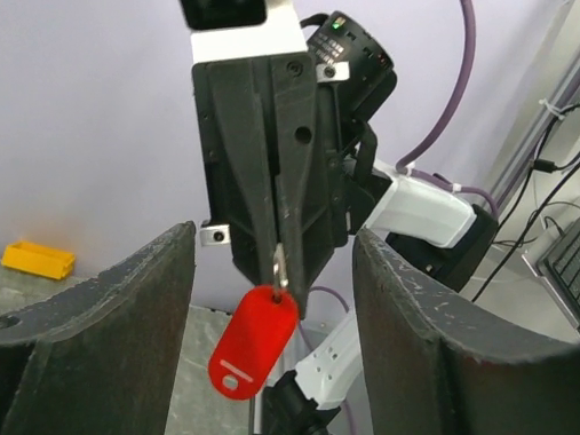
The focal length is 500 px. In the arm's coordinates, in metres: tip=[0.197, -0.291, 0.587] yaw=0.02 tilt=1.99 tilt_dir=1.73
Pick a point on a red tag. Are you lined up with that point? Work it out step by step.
Red tag: pixel (262, 325)
Going straight down, the gripper lands at: (222, 376)
Offset right in the picture ~ 0.009 m
Offset up in the picture ~ 0.008 m
Picture right, in the arm's axes = (cos(yaw), sin(yaw)) = (cos(0.02), sin(0.02)) = (1.000, 0.020)
Picture up, in the arm's axes = (-sin(yaw), cos(yaw)) = (-0.020, 1.000)
Move = offset right * picture right + offset up * picture up = 0.009 * (1.000, 0.020) + 0.008 * (-0.020, 1.000) = (0.009, 0.008) m
New position = tip + move = (0.197, -0.291) + (0.009, 0.008) = (0.206, -0.283) m
Length of the move = sqrt(0.009**2 + 0.008**2) = 0.012 m
Lined up (within 0.02 m)? 0.012 < 0.02, so yes
